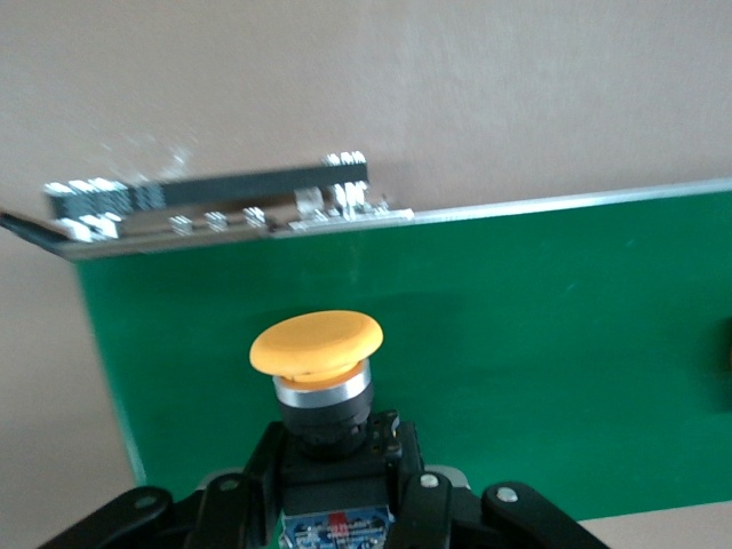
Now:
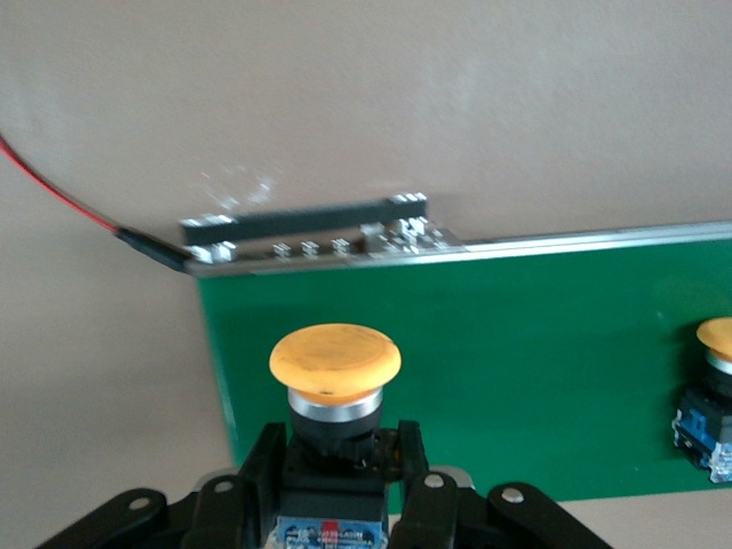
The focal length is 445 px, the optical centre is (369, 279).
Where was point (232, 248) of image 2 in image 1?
[117, 222]
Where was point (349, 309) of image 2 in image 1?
[267, 294]
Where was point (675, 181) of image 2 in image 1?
[663, 139]
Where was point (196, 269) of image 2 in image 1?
[69, 250]
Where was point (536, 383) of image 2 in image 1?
[510, 381]
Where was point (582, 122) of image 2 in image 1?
[552, 72]
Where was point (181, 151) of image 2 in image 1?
[74, 118]
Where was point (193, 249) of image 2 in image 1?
[64, 224]
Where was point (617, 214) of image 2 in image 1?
[598, 180]
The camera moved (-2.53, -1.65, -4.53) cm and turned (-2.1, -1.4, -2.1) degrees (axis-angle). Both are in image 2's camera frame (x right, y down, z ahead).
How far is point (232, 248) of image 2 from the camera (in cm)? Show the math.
Same point in image 1: (117, 222)
Lens distortion: small
Without the rotation = (117, 222) rotated by (2.1, 1.4, 2.1) degrees = (132, 197)
Disparity in x = 132 - 232 = -100 px
Pixels from centre = 132 - 369 = -237 px
Depth = (focal length * move right - pixels from centre * move ahead) / disparity = (445 * (-2.53) - (-237) * (-4.53)) / (-100) = (-1125.85 - 1073.61) / (-100) = -2199.46 / (-100) = 22.0 cm
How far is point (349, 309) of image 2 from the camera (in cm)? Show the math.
Same point in image 1: (267, 294)
Lens distortion: small
Without the rotation = (267, 294) rotated by (2.1, 1.4, 2.1) degrees = (278, 274)
Disparity in x = 278 - 349 = -71 px
Pixels from centre = 278 - 369 = -91 px
Depth = (focal length * move right - pixels from centre * move ahead) / disparity = (445 * (-2.53) - (-91) * (-4.53)) / (-71) = (-1125.85 - 412.23) / (-71) = -1538.08 / (-71) = 21.7 cm
